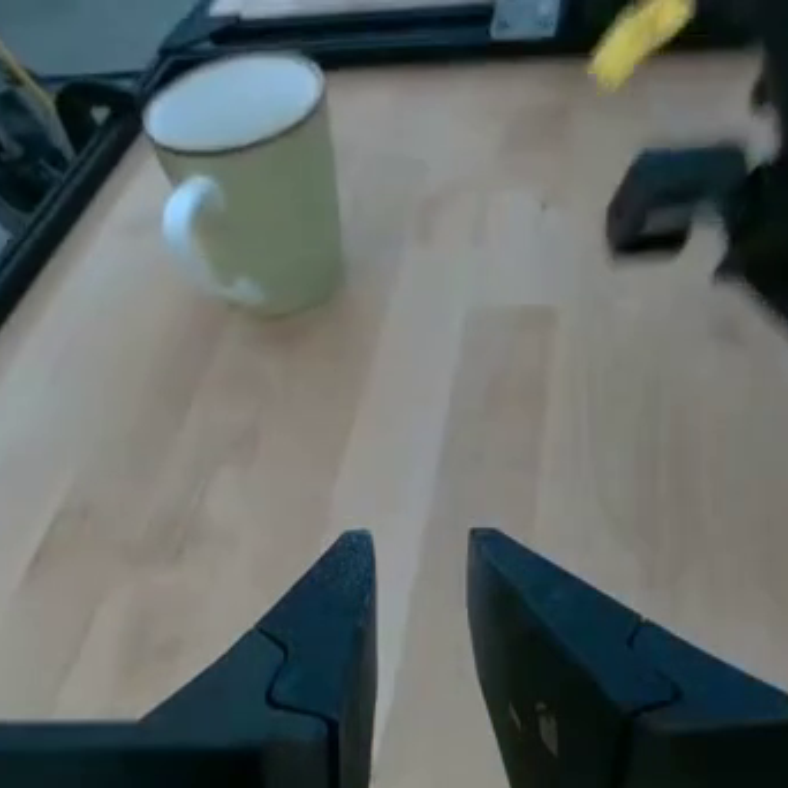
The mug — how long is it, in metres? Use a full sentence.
The longest side of the mug is approximately 0.138 m.

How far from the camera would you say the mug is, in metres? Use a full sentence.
Looking through the camera, the mug is about 0.369 m away.

